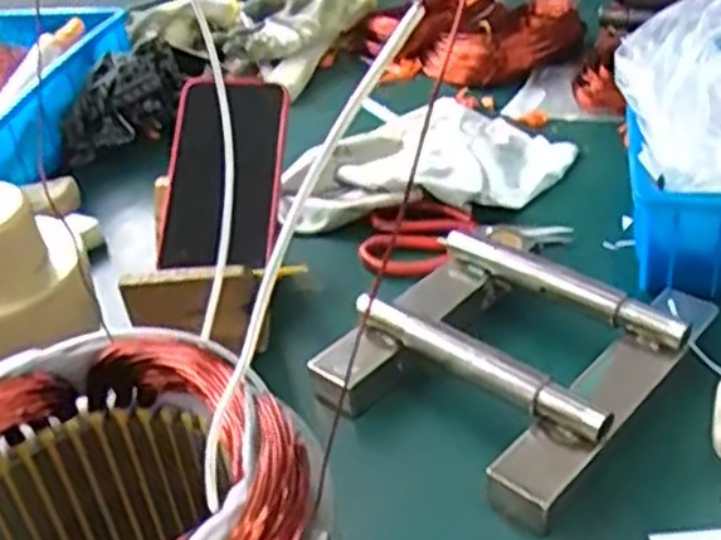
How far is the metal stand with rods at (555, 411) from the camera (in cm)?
53.3
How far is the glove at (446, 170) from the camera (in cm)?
76.2
